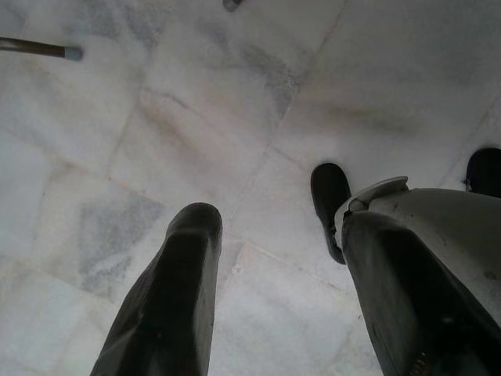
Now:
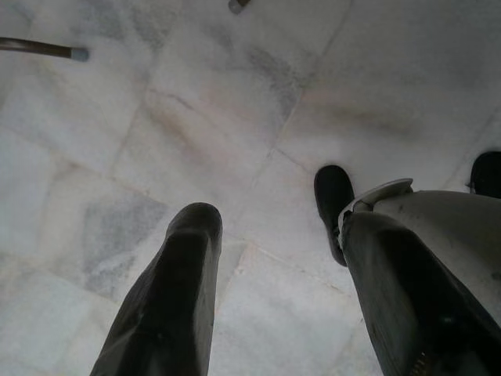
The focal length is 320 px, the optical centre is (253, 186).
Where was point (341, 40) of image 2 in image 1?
[336, 37]
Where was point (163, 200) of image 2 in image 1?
[159, 200]
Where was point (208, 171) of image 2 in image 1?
[204, 170]
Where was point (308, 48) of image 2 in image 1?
[304, 45]
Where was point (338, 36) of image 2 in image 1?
[333, 33]
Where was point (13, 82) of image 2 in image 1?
[6, 82]
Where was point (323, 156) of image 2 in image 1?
[319, 154]
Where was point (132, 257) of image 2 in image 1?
[129, 257]
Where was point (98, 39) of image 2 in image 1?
[92, 38]
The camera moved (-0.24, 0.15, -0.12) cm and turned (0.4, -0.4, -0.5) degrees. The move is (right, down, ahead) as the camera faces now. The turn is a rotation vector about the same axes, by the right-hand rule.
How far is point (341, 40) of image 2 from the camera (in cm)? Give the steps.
Same point in image 1: (336, 37)
Lens distortion: small
Corrected for the turn = (336, 37) rotated by (-0.4, 0.4, 0.5) degrees = (339, 40)
Shift in x = 339 - 341 = -2 px, too small to triangulate
Depth by eye: about 59.8 cm
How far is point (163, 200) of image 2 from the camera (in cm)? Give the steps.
Same point in image 1: (159, 200)
Lens distortion: small
Corrected for the turn = (159, 200) rotated by (-0.4, 0.4, 0.5) degrees = (161, 201)
Shift in x = 161 - 163 = -2 px, too small to triangulate
Depth by eye: about 67.1 cm
